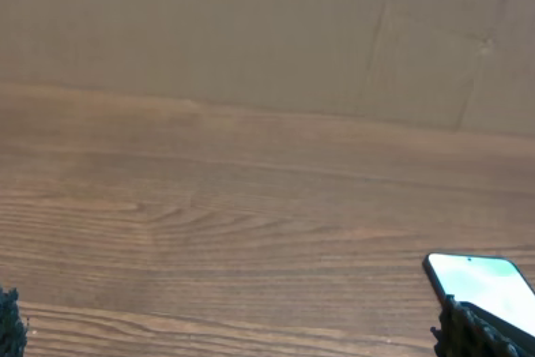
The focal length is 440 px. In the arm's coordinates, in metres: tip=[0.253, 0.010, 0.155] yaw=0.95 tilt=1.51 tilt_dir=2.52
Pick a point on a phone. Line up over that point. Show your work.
Phone: at (483, 280)
Spot straight below the gripper: below the image
Gap right in the image ≈ 0.215 m
Gap up in the image ≈ 0.191 m
Image right, in the arm's axes = (cos(yaw), sin(yaw)) = (cos(0.95), sin(0.95)) = (0.582, 0.813)
Image up, in the arm's axes = (-sin(yaw), cos(yaw)) = (-0.813, 0.582)
Move = gap right × image right + gap up × image up = 0.215 × (0.582, 0.813) + 0.191 × (-0.813, 0.582) = (-0.030, 0.286) m
Goal = tip + move = (0.253, 0.010) + (-0.030, 0.286) = (0.223, 0.296) m
Length of the move = √((-0.030)² + 0.286²) = 0.288 m
Lined up already (within 0.02 m)? 0.288 ≥ 0.02, so no
